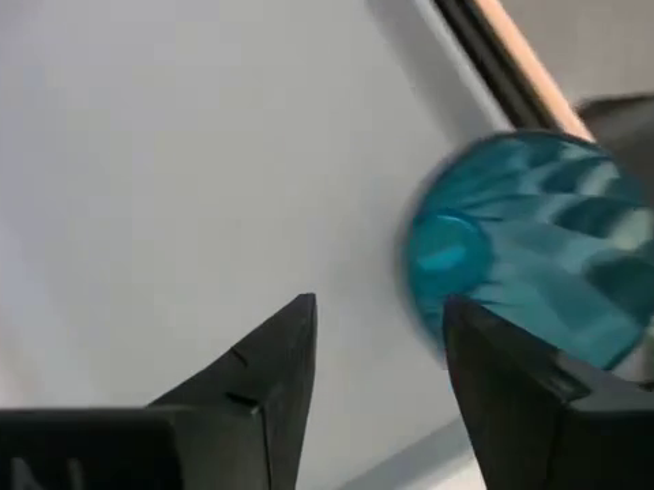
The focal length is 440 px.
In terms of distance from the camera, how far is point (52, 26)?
1.111 feet

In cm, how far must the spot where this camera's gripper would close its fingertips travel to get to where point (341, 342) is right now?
19.8

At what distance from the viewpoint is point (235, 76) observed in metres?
0.316

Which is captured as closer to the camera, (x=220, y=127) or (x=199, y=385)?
(x=199, y=385)

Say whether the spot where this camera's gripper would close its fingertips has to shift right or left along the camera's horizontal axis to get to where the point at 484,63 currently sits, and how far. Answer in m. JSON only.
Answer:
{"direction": "right", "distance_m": 0.079}

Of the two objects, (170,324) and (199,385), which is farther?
(170,324)

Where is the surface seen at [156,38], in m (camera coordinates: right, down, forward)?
(-0.126, -0.153, 0.333)

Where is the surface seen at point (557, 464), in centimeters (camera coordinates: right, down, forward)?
(3.2, 3.1, 6.0)

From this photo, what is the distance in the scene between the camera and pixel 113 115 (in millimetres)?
333

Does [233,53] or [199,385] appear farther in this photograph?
[233,53]

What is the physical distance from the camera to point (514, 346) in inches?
3.01

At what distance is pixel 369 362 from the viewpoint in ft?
0.979

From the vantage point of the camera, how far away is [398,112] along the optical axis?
11.61 inches

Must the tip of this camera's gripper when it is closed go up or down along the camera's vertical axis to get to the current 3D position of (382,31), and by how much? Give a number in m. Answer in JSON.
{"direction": "up", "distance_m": 0.153}

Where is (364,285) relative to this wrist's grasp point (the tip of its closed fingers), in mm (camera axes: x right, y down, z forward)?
(10, 9, 193)

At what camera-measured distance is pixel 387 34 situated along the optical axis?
10.92 inches

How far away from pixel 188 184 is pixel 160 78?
0.082 m

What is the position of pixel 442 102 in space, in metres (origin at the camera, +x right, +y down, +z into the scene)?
(0.076, -0.093, 0.287)

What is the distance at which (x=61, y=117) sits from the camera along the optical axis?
1.105 ft

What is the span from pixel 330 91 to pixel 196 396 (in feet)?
0.858

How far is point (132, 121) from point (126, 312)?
140mm

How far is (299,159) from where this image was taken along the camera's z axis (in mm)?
302

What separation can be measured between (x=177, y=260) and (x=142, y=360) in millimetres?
76

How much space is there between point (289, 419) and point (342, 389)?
23.5 centimetres
